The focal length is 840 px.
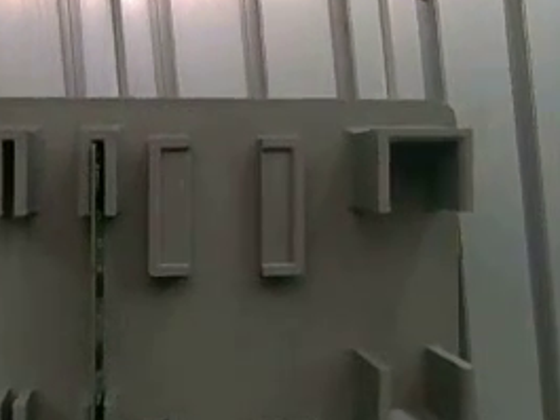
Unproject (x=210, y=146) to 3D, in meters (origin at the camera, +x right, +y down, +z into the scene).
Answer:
(-0.030, -0.027, 0.357)

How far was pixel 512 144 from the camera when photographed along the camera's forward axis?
390 mm

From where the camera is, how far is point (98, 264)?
0.348m

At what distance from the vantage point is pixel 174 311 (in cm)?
36.0

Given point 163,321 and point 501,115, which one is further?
point 501,115

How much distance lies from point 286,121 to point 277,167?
22 mm

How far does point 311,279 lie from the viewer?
1.212ft

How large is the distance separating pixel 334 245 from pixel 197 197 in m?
0.063

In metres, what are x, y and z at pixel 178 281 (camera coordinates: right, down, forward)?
(-0.044, 0.030, 0.360)

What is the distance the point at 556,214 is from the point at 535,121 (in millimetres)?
43

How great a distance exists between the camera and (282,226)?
0.358 m

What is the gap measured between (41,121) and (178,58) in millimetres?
66

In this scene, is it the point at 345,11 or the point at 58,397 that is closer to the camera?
the point at 58,397

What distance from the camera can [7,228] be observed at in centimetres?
34.6

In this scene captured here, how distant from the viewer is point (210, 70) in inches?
14.34

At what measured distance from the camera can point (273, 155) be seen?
356 mm

